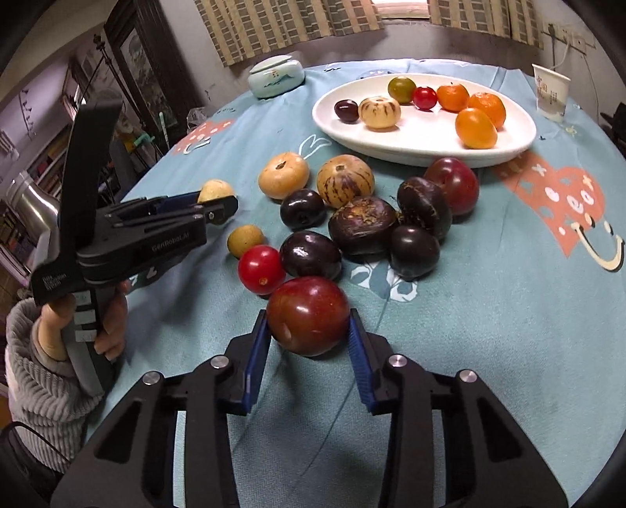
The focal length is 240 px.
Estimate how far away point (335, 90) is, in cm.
26.8
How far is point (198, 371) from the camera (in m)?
0.068
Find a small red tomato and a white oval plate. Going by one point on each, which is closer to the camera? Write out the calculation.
Small red tomato: at (261, 270), depth ≈ 13.8 cm
White oval plate: at (427, 133), depth ≈ 20.3 cm
Comparison: 13.8 < 20.3
Closer: small red tomato
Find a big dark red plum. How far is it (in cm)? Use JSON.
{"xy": [308, 315], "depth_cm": 9.9}
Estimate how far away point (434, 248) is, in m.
0.114
